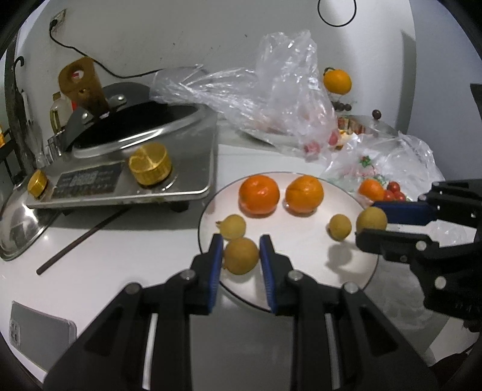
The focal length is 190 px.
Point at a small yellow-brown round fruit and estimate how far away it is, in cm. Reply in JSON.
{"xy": [241, 254], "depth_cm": 11.2}
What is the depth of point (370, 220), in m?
0.103
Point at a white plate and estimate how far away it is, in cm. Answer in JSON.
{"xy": [332, 262], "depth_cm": 15.3}
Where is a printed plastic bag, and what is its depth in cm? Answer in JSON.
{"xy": [280, 102], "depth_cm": 29.8}
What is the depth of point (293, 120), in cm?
31.7
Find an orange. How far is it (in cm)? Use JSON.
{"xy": [260, 190], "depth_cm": 18.7}
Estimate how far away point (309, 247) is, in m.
0.170
